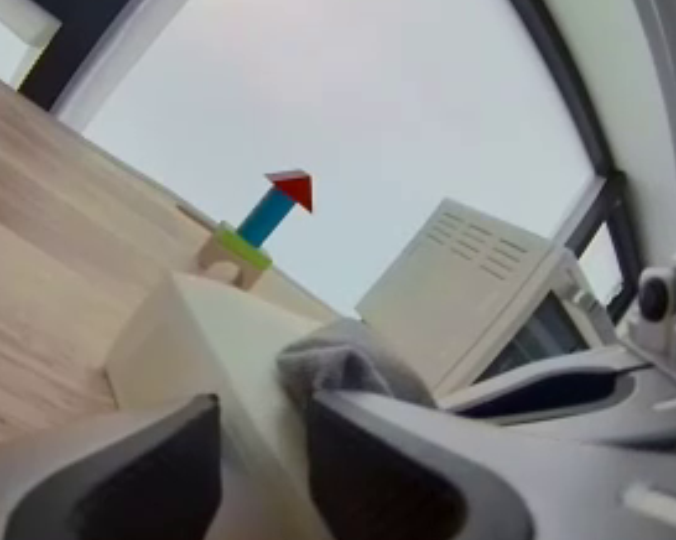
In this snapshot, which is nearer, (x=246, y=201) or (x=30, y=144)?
(x=30, y=144)

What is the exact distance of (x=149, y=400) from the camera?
13.3 centimetres

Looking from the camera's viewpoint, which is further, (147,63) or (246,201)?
(246,201)

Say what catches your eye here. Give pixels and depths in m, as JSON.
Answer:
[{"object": "board", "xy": [189, 338], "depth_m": 0.125}]

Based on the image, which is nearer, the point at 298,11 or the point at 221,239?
the point at 221,239

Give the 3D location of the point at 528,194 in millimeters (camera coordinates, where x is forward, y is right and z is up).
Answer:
(1272, 674, 247)

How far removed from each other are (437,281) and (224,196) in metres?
0.520

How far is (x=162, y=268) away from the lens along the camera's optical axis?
270 millimetres

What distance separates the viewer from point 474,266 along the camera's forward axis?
1.726 ft

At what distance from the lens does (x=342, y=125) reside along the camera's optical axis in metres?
0.872

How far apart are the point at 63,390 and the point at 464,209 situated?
58.9cm

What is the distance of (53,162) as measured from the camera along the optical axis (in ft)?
0.833

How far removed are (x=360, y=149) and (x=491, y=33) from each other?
54.5 centimetres

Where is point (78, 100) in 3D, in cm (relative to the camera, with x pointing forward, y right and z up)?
(59.8, -53.2, 35.0)

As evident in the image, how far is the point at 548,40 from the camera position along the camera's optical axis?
99.3 cm

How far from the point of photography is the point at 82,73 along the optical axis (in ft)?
1.775

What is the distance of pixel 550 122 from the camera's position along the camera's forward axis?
46.82 inches

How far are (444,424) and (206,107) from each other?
2.632ft
